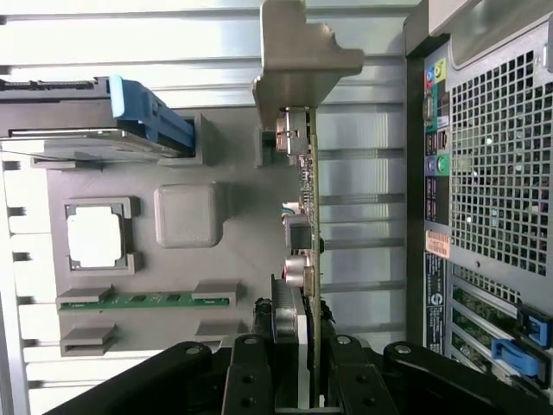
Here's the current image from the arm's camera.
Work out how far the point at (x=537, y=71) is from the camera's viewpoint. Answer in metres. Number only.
0.162
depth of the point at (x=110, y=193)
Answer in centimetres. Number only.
28.6
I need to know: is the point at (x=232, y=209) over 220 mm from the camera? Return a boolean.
true
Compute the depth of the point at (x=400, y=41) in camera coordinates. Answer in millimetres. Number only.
286
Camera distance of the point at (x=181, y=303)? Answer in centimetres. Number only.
27.5
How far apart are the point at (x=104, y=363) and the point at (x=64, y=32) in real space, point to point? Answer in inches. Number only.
11.5
